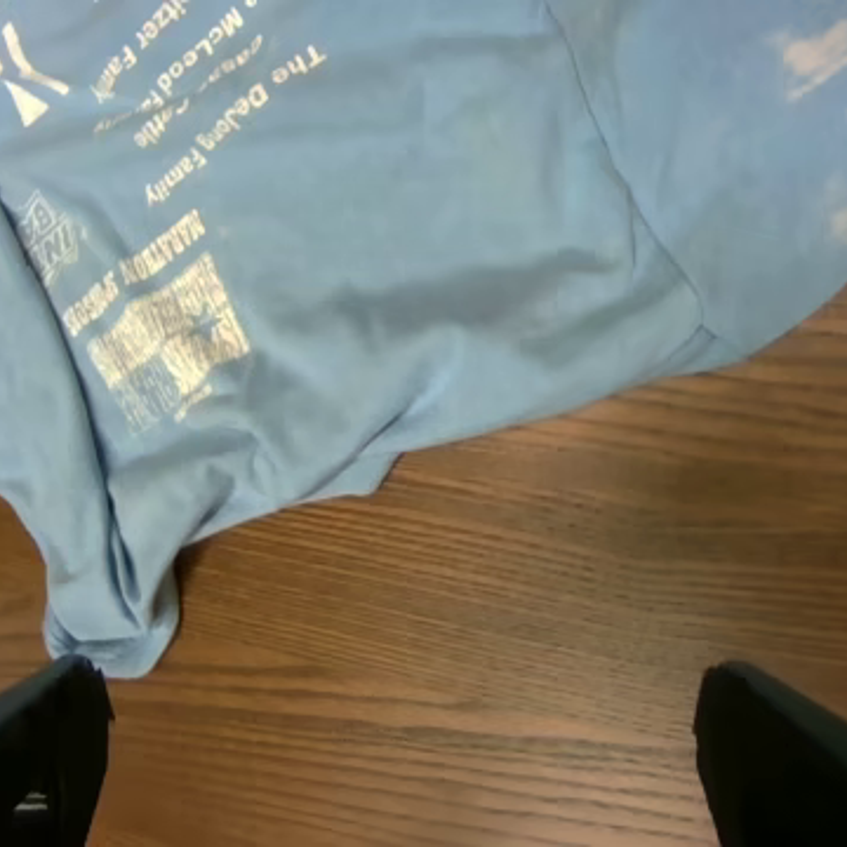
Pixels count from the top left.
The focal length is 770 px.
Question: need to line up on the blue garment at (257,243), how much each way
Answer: Left 0.063 m, up 0.004 m.

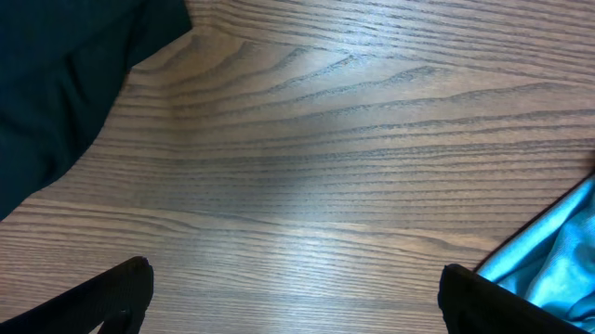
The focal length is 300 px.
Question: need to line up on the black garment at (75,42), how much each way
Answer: Left 0.117 m, up 0.062 m.

